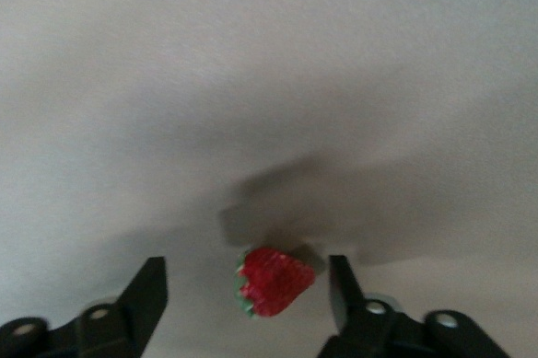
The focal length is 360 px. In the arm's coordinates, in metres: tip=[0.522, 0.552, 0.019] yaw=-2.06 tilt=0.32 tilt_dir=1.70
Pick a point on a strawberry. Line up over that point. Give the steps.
Strawberry: pixel (274, 281)
Where the gripper would land: (248, 266)
Offset right in the picture ≈ 0.014 m
Offset up in the picture ≈ -0.004 m
Picture right, in the arm's axes = (cos(yaw), sin(yaw)) = (cos(-2.06), sin(-2.06)) = (-0.470, -0.883)
Picture up, in the arm's axes = (-sin(yaw), cos(yaw)) = (0.883, -0.470)
Move = offset right × picture right + offset up × picture up = 0.014 × (-0.470, -0.883) + (-0.004) × (0.883, -0.470) = (-0.010, -0.010) m
Goal = tip + move = (0.522, 0.552) + (-0.010, -0.010) = (0.512, 0.542) m
Distance to move = √((-0.010)² + (-0.010)²) = 0.014 m
Lined up already (within 0.02 m)? 0.014 < 0.02, so yes
